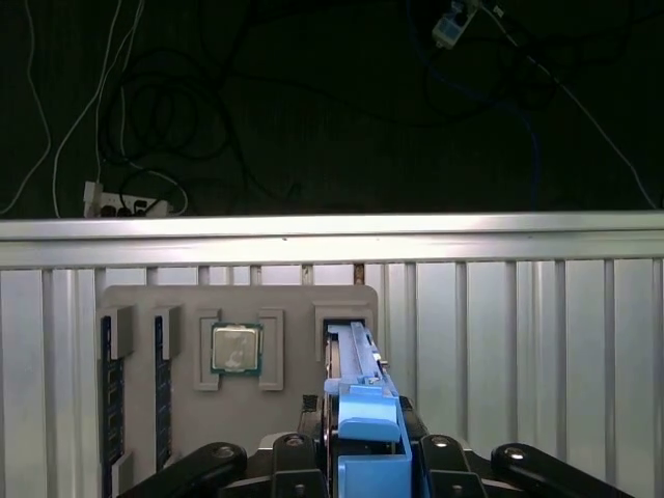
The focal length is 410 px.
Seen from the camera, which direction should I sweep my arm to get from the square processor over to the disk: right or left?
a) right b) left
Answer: a
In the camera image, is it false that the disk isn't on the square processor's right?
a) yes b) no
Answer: a
